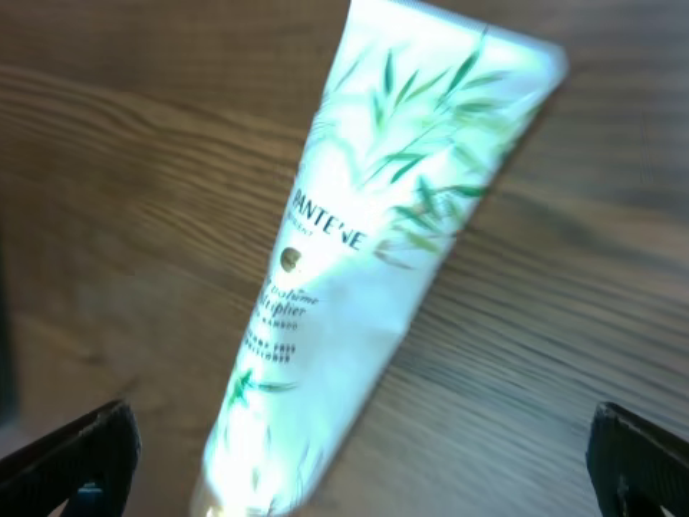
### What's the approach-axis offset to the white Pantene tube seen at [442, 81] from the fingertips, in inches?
The white Pantene tube seen at [442, 81] is 2.6 inches ahead.

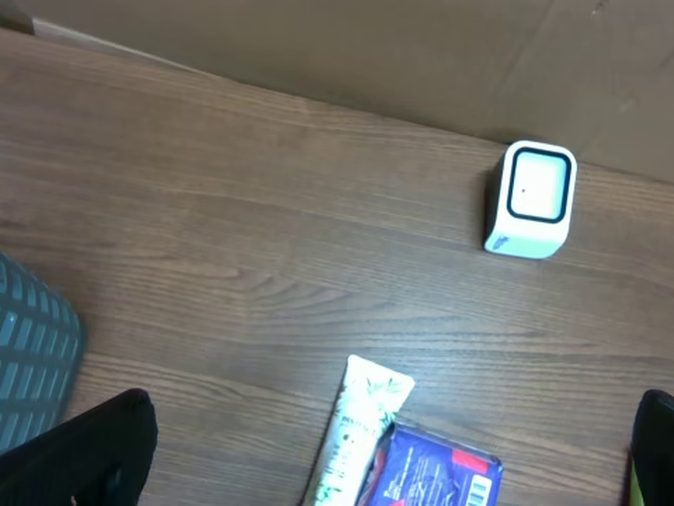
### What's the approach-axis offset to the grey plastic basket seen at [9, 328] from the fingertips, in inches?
The grey plastic basket seen at [9, 328] is 7.9 inches ahead.

